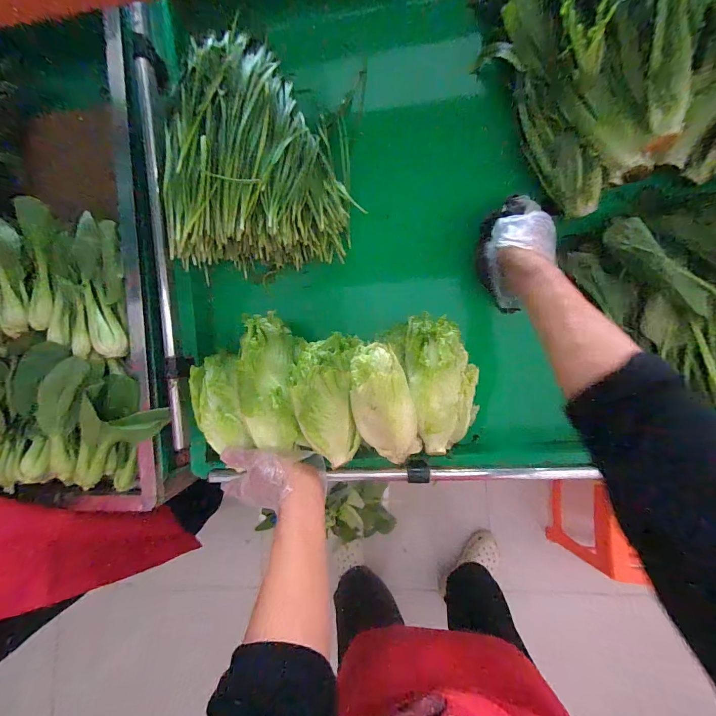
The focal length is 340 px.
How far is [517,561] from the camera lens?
108.6cm

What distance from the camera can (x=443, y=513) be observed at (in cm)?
119.2

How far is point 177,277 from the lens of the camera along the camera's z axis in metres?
0.496

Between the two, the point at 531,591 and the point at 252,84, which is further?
the point at 531,591

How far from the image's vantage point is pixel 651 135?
1.352ft

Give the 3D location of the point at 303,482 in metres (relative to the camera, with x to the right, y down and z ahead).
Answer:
(-0.066, 0.152, 0.418)

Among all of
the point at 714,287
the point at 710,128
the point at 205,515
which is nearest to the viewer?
the point at 714,287

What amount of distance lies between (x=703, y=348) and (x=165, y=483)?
2.480ft

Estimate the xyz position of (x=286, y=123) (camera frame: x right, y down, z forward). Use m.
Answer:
(-0.104, -0.340, 0.495)

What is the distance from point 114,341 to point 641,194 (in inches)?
30.60

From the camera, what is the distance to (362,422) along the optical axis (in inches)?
17.74

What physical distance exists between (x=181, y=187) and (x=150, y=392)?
301mm

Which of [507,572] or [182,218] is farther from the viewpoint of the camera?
[507,572]

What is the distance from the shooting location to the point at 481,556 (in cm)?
108.5

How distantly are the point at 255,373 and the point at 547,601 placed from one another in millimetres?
1153

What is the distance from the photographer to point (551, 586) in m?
1.024

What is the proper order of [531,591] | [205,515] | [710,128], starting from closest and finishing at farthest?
[710,128] < [205,515] < [531,591]

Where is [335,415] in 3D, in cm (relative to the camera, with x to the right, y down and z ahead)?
(-2.9, 7.5, 44.3)

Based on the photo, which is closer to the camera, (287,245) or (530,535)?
(287,245)

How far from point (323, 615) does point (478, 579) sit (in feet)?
2.951

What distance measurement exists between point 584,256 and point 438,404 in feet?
0.925

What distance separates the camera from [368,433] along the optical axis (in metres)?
0.457

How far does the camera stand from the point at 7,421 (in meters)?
0.487
